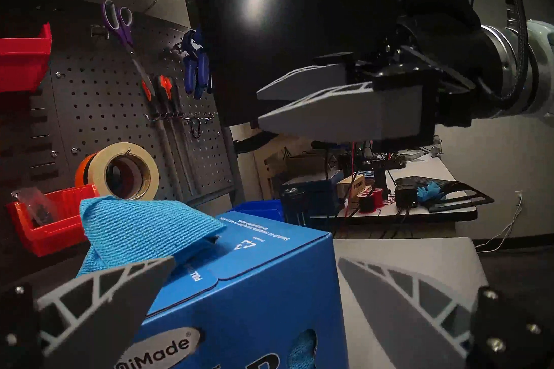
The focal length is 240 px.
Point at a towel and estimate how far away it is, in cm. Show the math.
Location: (126, 232)
Edges: (86, 236), (218, 220)
Size in pixels = sqrt((218 - 86)**2 + (236 - 220)**2) = 133 px
Real size ~ 8.5 cm
Depth = focal length * real size / size in pixels = 240 * 8.5 / 133 = 15.3 cm
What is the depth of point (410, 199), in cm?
81.6
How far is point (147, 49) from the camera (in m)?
0.57
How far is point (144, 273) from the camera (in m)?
0.09
